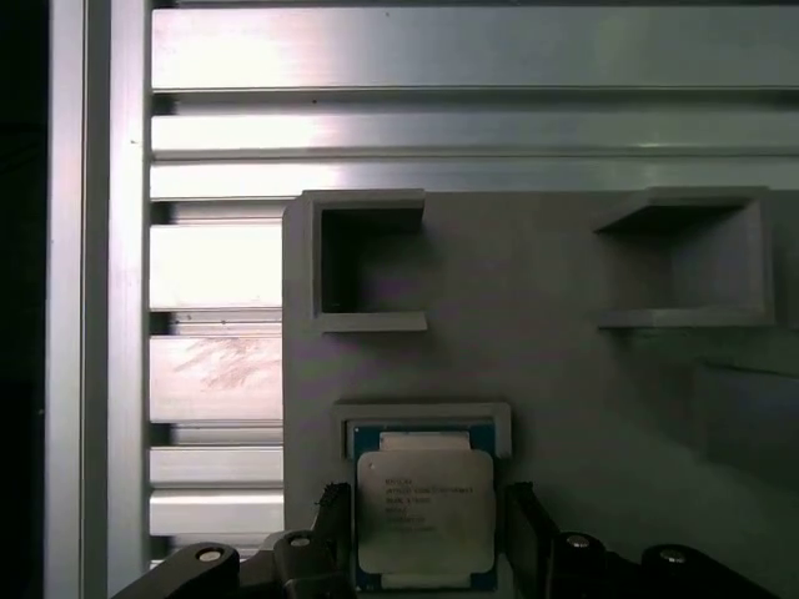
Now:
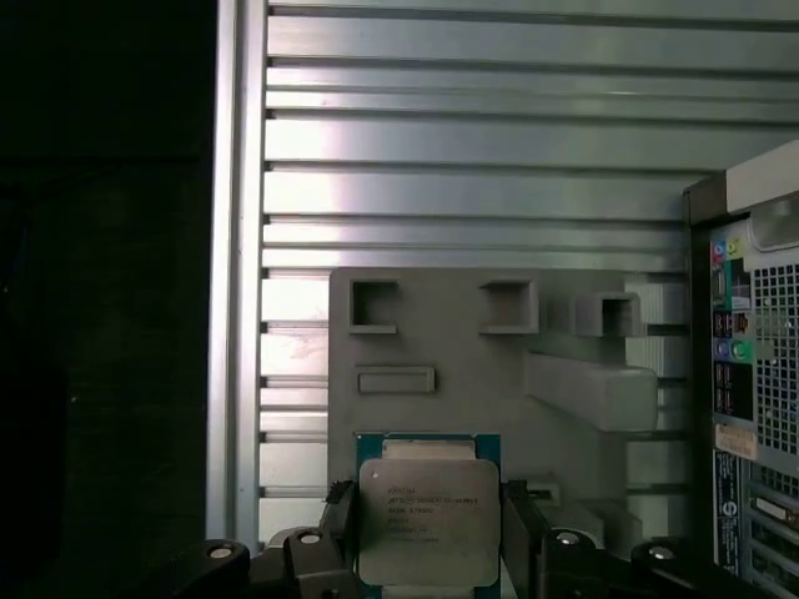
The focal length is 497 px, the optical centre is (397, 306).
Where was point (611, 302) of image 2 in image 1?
out of view
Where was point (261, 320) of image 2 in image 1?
[150, 305]
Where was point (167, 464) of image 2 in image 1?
hidden
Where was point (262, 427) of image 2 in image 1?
[156, 524]
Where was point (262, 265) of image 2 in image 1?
[152, 199]
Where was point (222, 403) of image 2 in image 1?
[75, 477]
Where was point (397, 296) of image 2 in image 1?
[423, 250]
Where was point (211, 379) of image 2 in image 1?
[52, 430]
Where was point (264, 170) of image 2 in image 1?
[153, 10]
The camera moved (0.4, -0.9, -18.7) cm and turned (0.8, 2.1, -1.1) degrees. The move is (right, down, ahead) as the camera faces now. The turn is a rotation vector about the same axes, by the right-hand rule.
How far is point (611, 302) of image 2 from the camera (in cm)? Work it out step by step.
Same point in image 1: out of view, so can't triangulate
Depth by eye ~ 34.1 cm
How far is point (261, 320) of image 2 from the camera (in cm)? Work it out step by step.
Same point in image 1: (150, 305)
Lens distortion: small
Without the rotation = (150, 305) rotated by (-0.8, -2.1, 1.1) degrees = (127, 307)
Parallax in x = 127 - 261 = -134 px
Pixels from centre = 127 - 397 = -270 px
Depth = (focal length * move right - pixels from centre * move ahead) / parallax = (497 * 0.4 - (-270) * (-18.7)) / (-134) = (198.8 - 5049) / (-134) = -4850.2 / (-134) = 36.2 cm
